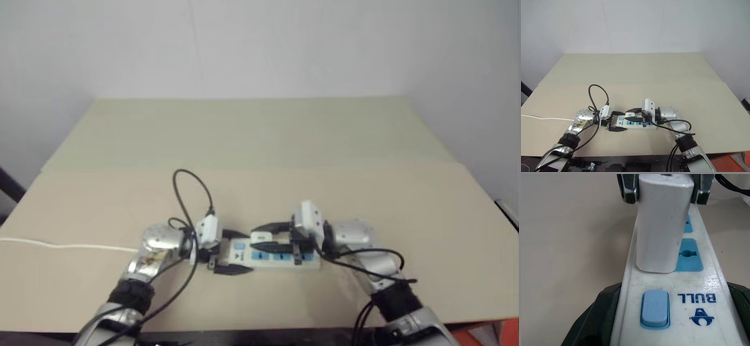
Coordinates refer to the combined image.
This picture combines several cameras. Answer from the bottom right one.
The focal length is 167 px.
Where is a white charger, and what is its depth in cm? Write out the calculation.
Location: (662, 219)
Endpoints: (637, 220), (685, 223)
Size in the image = sqrt((685 - 637)^2 + (223 - 220)^2) = 48 px
Real size ≈ 2.2 cm
Depth = focal length * real size / size in the image = 167 * 2.2 / 48 = 7.7 cm
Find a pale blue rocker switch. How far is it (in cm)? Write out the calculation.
Location: (655, 308)
Endpoints: (641, 308), (668, 308)
Size in the image = 668 - 641 = 27 px
Real size ≈ 1.2 cm
Depth = focal length * real size / size in the image = 167 * 1.2 / 27 = 7.4 cm
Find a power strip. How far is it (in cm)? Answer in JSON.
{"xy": [677, 299], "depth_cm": 8.2}
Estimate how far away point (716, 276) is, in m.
0.093
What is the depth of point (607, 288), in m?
0.089
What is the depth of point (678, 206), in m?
0.066
